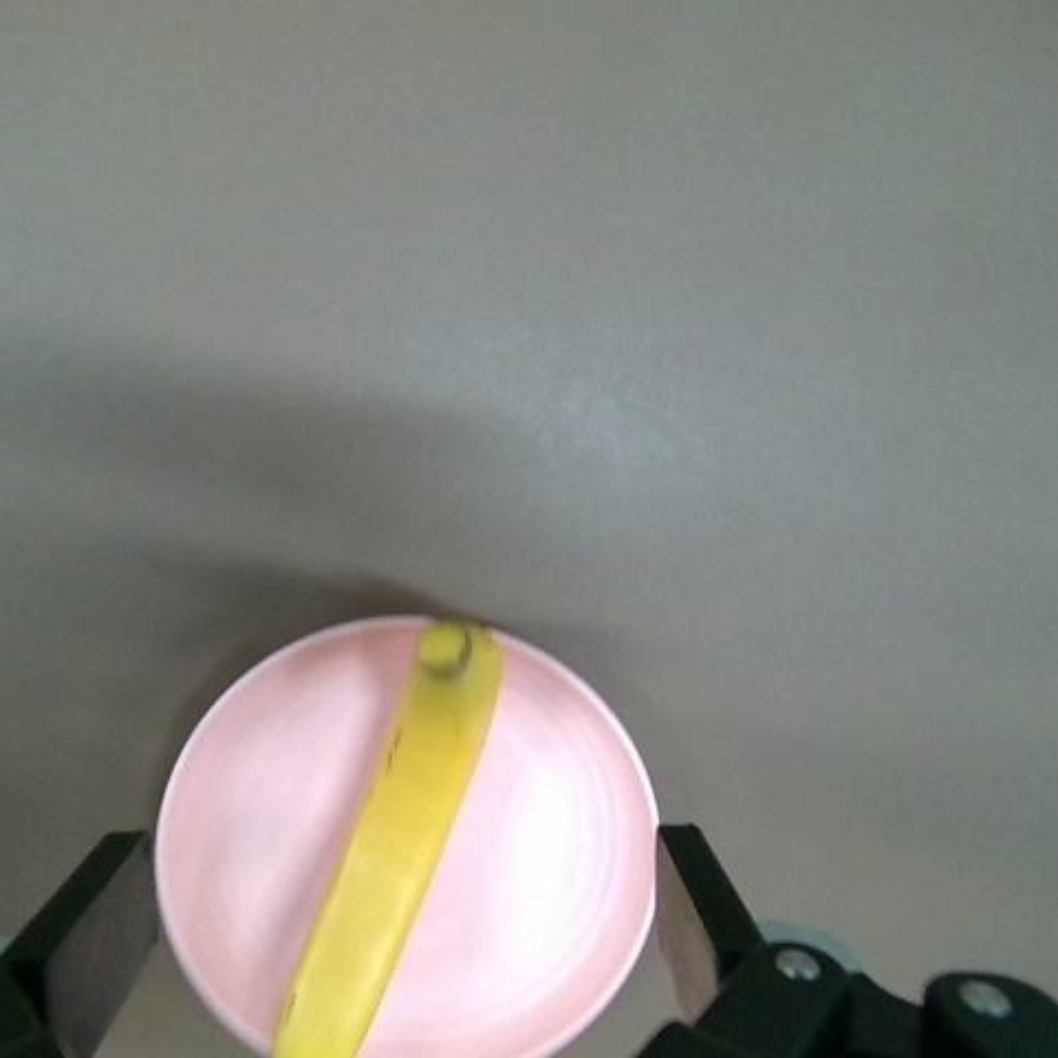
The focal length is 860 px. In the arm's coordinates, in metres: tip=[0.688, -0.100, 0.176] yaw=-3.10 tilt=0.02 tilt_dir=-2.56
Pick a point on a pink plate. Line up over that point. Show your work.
Pink plate: pixel (527, 937)
Going straight down, the gripper lands at: (422, 656)
Error right in the picture ≈ 0.040 m
Error up in the picture ≈ -0.124 m
Picture right, in the arm's axes = (cos(yaw), sin(yaw)) = (cos(-3.10), sin(-3.10)) = (-0.999, -0.042)
Picture up, in the arm's axes = (-sin(yaw), cos(yaw)) = (0.042, -0.999)
Move = error right × picture right + error up × picture up = 0.040 × (-0.999, -0.042) + (-0.124) × (0.042, -0.999) = (-0.045, 0.122) m
Target = tip + move = (0.688, -0.100) + (-0.045, 0.122) = (0.643, 0.022) m
Distance to move = √((-0.045)² + 0.122²) = 0.130 m
Already lined up (within 0.02 m)? 0.130 ≥ 0.02, so no
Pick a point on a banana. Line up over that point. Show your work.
Banana: pixel (444, 715)
Going straight down, the gripper lands at: (422, 656)
Error right in the picture ≈ 0.007 m
Error up in the picture ≈ -0.020 m
Picture right, in the arm's axes = (cos(yaw), sin(yaw)) = (cos(-3.10), sin(-3.10)) = (-0.999, -0.042)
Picture up, in the arm's axes = (-sin(yaw), cos(yaw)) = (0.042, -0.999)
Move = error right × picture right + error up × picture up = 0.007 × (-0.999, -0.042) + (-0.020) × (0.042, -0.999) = (-0.008, 0.020) m
Target = tip + move = (0.688, -0.100) + (-0.008, 0.020) = (0.680, -0.080) m
Distance to move = √((-0.008)² + 0.020²) = 0.022 m
Already lined up (within 0.02 m)? 0.022 ≥ 0.02, so no
